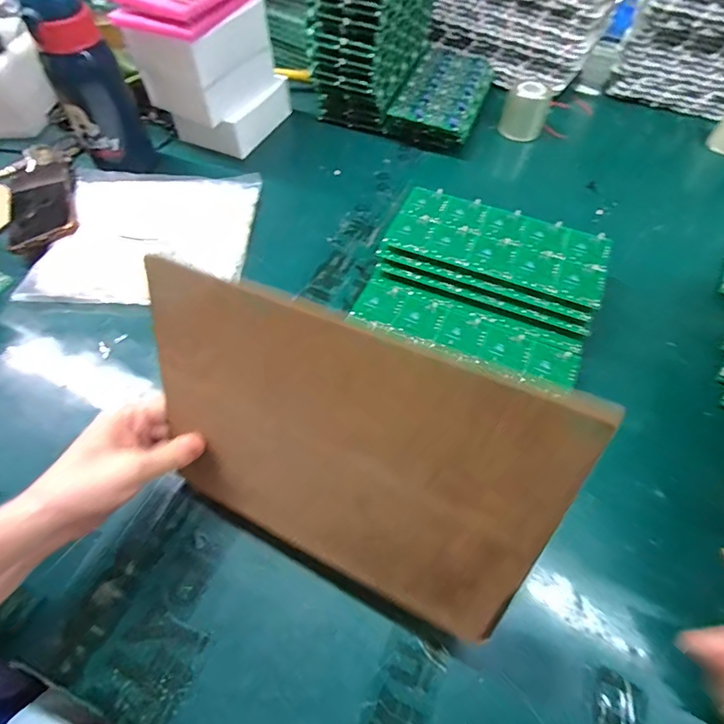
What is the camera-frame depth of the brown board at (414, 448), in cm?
26.1
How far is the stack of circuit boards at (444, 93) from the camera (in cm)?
68.0
